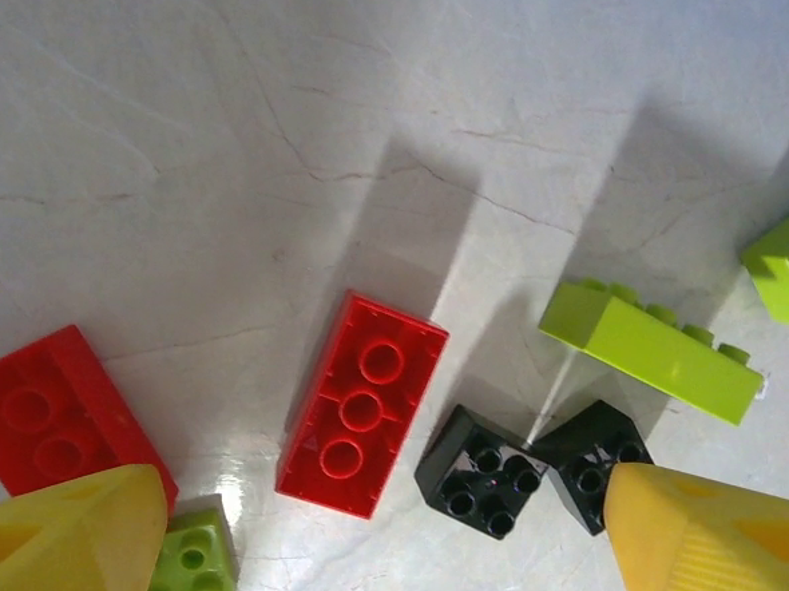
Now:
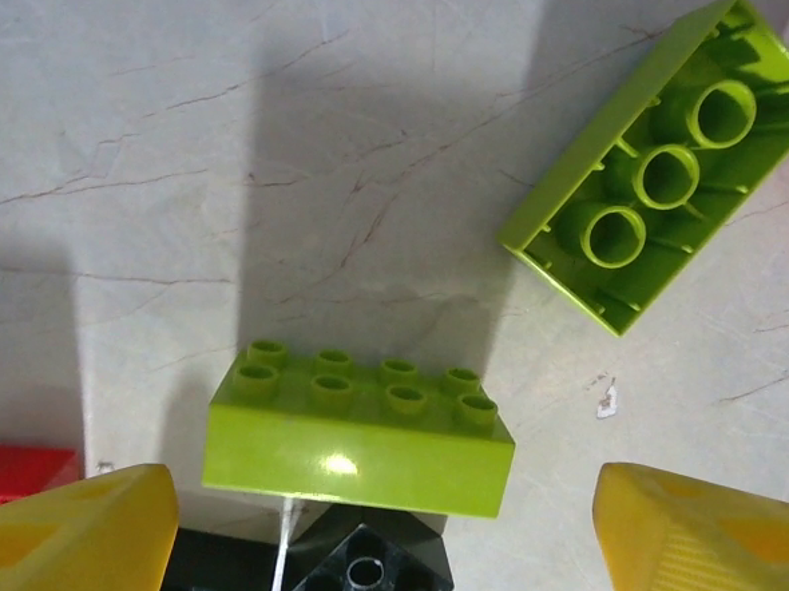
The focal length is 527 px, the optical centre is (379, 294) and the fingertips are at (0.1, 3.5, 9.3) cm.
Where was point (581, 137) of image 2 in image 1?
out of view
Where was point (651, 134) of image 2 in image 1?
out of view
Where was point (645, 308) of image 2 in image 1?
out of view
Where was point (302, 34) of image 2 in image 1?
[671, 94]
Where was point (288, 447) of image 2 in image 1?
[650, 338]
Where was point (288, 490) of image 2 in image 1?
[632, 369]
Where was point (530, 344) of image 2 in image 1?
[730, 334]
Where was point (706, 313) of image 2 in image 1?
out of view
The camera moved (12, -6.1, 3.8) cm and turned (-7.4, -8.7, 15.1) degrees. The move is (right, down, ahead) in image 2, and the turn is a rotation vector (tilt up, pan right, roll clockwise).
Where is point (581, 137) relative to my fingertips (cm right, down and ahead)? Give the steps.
Match in image 1: out of view, so can't triangulate
Depth ≈ 12.0 cm
Right of the camera = (x - centre x) · depth / focal length = (581 - 379) · 12.0 / 527 = 4.6 cm
Down from the camera = (y - centre y) · depth / focal length = (137 - 294) · 12.0 / 527 = -3.6 cm
From the fingertips = (right, down, depth) - fingertips = (4.6, -3.6, 12.0) - (0.1, 3.5, 9.3) = (4.5, -7.1, 2.7) cm
Between the fingers? no
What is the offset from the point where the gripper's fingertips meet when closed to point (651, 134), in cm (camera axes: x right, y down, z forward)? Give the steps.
Match in image 1: out of view, so can't triangulate
Depth ≈ 11.6 cm
Right of the camera = (x - centre x) · depth / focal length = (651 - 379) · 11.6 / 527 = 6.0 cm
Down from the camera = (y - centre y) · depth / focal length = (134 - 294) · 11.6 / 527 = -3.5 cm
From the fingertips = (right, down, depth) - fingertips = (6.0, -3.5, 11.6) - (0.1, 3.5, 9.3) = (5.9, -7.0, 2.3) cm
Between the fingers? no
